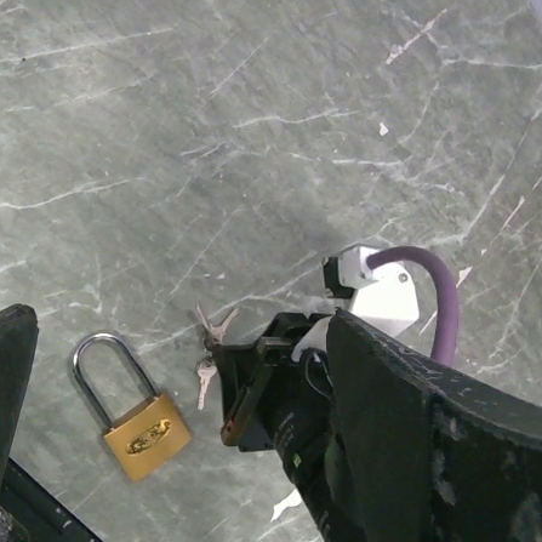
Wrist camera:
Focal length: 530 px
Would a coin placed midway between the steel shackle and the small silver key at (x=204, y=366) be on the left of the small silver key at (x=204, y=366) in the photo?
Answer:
yes
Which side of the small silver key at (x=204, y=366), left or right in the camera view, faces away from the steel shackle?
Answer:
right
